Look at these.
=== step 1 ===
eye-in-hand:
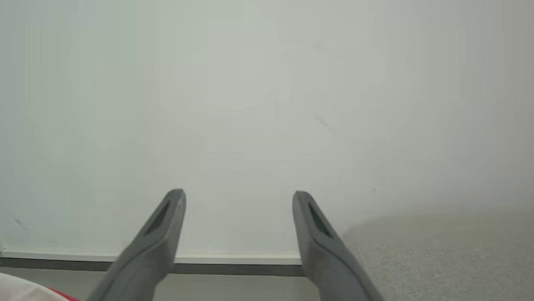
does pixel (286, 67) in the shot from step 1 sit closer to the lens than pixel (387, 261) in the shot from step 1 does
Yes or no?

no

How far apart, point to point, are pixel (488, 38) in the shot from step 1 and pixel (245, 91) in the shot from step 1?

roughly 48.1 cm

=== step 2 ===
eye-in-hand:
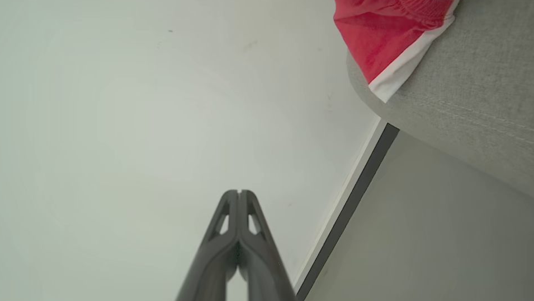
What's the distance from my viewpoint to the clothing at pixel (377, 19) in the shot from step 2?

roughly 25.5 cm

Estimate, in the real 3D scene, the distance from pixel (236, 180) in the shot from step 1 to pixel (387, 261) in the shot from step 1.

roughly 41.1 cm

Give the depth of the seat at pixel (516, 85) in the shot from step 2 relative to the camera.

roughly 17.7 cm

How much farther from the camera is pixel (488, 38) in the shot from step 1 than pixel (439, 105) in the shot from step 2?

32.0 cm

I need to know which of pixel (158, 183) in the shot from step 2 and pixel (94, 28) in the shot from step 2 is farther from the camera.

pixel (158, 183) in the shot from step 2

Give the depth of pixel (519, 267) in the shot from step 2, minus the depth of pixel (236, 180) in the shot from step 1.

-26.7 cm

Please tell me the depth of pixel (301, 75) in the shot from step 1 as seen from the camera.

roughly 59.9 cm

